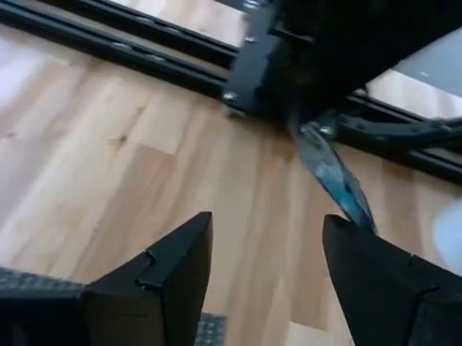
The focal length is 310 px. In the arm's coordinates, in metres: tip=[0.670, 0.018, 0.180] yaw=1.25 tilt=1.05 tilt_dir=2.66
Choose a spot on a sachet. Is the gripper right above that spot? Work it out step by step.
Sachet: pixel (331, 173)
Spot straight below the gripper: (207, 328)
Error right in the image ≈ 0.014 m
Error up in the image ≈ 0.012 m
Image right, in the arm's axes = (cos(yaw), sin(yaw)) = (cos(1.25), sin(1.25)) = (0.315, 0.949)
Image up, in the arm's axes = (-sin(yaw), cos(yaw)) = (-0.949, 0.315)
Move = error right * image right + error up * image up = 0.014 * (0.315, 0.949) + 0.012 * (-0.949, 0.315) = (-0.007, 0.017) m
Target = tip + move = (0.670, 0.018) + (-0.007, 0.017) = (0.663, 0.035) m
Distance to move = sqrt((-0.007)^2 + 0.017^2) = 0.018 m
Lined up (within 0.02 m)? 0.018 < 0.02, so yes
